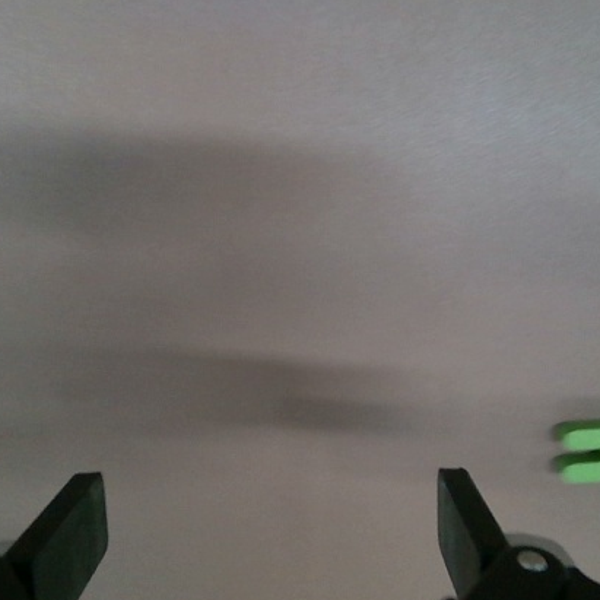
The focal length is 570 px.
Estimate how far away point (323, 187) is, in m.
0.204
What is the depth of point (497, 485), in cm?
23.1
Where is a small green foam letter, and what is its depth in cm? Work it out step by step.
Pixel: (596, 443)
Edges: (591, 421), (591, 482)
Span in pixels = 482 − 421 = 61 px
True span ≈ 2.5 cm
Depth = focal length × true span / span in pixels = 570 × 2.5 / 61 = 23.4 cm
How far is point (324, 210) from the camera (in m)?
0.206
